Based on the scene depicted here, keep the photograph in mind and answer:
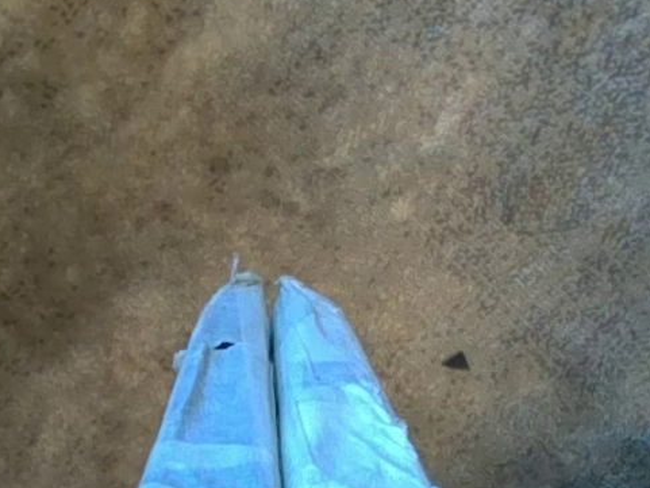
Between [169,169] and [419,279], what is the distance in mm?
152

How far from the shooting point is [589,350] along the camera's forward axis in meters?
0.523

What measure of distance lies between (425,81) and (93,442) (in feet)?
0.893

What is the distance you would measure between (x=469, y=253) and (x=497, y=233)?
0.018 metres

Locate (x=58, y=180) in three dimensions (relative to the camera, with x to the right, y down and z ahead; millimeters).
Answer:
(-146, -35, 466)

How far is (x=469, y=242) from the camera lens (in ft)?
1.654

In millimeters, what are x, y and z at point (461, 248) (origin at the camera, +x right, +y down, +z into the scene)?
(72, 4, 504)

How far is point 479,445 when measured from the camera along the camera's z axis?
0.523 meters

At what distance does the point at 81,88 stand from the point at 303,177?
0.128 meters

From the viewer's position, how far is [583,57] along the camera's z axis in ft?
1.634

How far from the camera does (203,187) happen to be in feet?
1.570

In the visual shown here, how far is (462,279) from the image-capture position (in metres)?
0.507

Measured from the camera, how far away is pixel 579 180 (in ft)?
1.665

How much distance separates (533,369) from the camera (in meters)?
0.520

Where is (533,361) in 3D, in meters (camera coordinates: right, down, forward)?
(0.116, 0.069, 0.520)

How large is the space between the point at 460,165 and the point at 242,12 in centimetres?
14.2

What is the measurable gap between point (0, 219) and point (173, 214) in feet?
0.314

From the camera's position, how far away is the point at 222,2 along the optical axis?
18.37 inches
